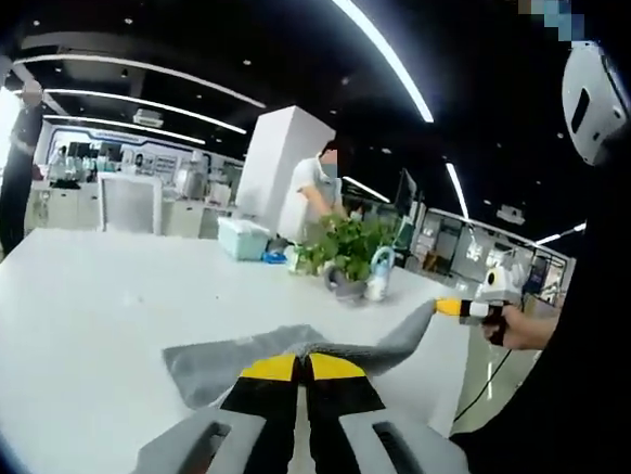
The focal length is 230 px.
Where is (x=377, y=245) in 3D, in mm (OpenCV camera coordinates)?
(235, 31, 848)

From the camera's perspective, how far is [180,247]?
32.40 inches

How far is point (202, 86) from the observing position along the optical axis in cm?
300.6

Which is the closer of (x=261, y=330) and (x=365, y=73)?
(x=261, y=330)

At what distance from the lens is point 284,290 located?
0.72m

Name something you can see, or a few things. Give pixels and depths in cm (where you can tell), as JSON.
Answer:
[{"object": "potted plant", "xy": [343, 247], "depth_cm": 85.4}, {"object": "white table", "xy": [72, 302]}, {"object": "grey towel", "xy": [219, 364], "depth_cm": 28.5}, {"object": "spray bottle", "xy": [382, 277], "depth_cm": 83.5}, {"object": "teal box", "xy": [242, 238], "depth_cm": 87.9}]

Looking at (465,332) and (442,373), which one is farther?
(465,332)

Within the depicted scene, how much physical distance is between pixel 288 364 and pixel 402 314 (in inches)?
31.32

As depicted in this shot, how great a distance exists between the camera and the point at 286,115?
337.3 cm

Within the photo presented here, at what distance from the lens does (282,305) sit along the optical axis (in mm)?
610

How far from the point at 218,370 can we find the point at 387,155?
186.66 inches

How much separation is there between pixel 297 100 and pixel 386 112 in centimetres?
138.8

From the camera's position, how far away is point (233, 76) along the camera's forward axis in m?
2.69

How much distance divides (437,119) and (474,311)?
10.423ft

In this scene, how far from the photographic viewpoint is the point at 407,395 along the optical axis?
1.081ft

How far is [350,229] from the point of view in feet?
2.80

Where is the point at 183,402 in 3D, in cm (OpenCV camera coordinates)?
(-16.9, 21.0, 20.0)

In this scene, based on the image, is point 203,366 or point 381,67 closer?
point 203,366
